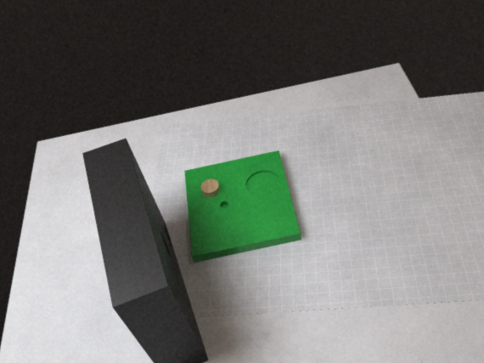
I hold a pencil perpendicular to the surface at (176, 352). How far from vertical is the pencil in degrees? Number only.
90
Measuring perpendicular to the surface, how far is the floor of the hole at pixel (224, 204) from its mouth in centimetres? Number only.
0.6
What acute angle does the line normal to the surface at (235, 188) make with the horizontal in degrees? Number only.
90
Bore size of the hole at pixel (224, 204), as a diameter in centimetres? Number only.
1.0
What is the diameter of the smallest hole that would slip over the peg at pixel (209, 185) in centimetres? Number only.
2.0
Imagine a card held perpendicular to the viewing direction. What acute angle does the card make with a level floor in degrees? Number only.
43
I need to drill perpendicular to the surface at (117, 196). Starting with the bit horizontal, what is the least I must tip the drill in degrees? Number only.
90
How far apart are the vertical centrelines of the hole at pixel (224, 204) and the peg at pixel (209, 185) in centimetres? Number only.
2.7
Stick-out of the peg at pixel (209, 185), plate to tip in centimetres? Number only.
0.8
